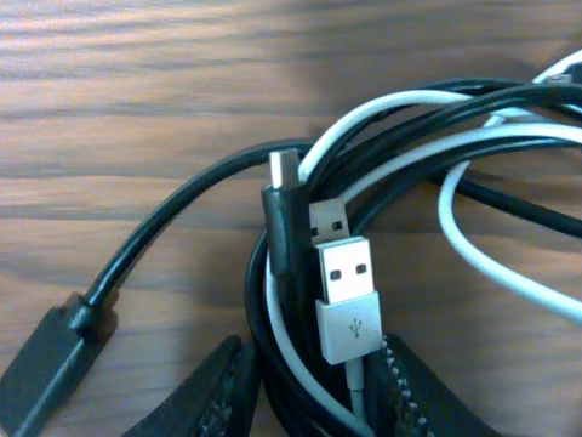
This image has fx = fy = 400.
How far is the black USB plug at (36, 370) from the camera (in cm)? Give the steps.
True size ≈ 1.6 cm
Edge pixels: (15, 355), (70, 394)
Size in pixels = √((70 − 15)² + (394 − 355)²) = 67 px
Distance = focal length × true size / size in pixels = 400 × 1.6 / 67 = 9.6 cm
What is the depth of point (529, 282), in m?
0.098
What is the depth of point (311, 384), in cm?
8.3
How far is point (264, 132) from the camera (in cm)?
10.8
